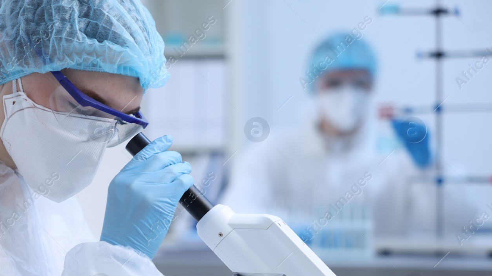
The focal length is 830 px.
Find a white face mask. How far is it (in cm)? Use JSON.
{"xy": [53, 145], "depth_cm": 98.9}
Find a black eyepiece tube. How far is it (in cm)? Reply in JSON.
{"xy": [188, 196], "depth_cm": 97.8}
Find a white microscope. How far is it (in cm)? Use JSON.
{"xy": [261, 274], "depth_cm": 93.3}
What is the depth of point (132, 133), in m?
1.032
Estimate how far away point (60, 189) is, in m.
1.026
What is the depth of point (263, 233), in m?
0.919
